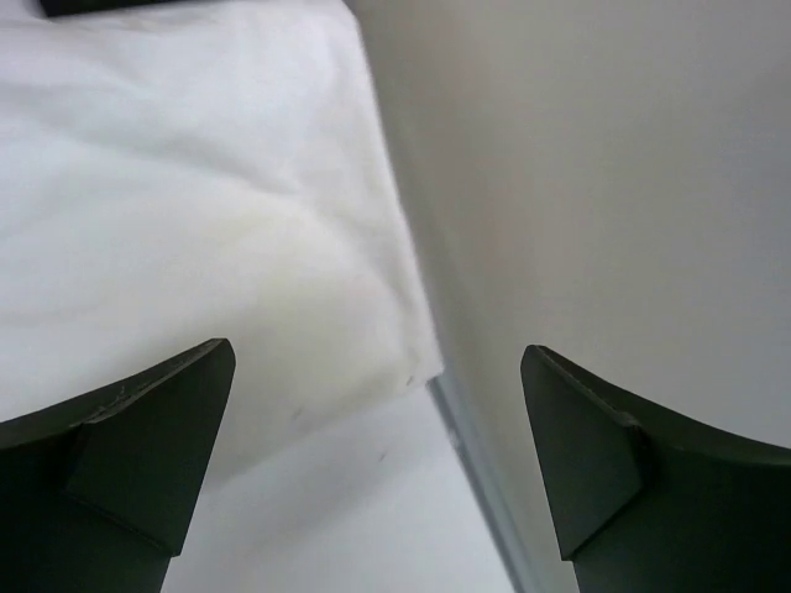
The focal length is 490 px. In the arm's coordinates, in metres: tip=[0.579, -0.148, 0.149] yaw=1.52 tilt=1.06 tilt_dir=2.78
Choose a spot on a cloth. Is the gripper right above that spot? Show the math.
Cloth: at (199, 188)
Spot straight below the gripper: (264, 352)
Gap right in the picture ~ -0.038 m
Gap up in the picture ~ 0.087 m
Picture right, in the arm's axes = (cos(yaw), sin(yaw)) = (cos(1.52), sin(1.52)) = (0.051, 0.999)
Picture up, in the arm's axes = (-sin(yaw), cos(yaw)) = (-0.999, 0.051)
Move = gap right * picture right + gap up * picture up = -0.038 * (0.051, 0.999) + 0.087 * (-0.999, 0.051) = (-0.089, -0.034) m
Goal = tip + move = (0.579, -0.148) + (-0.089, -0.034) = (0.490, -0.182) m
Length of the move = sqrt((-0.089)**2 + (-0.034)**2) = 0.095 m
Lined up (within 0.02 m)? 0.095 >= 0.02, so no
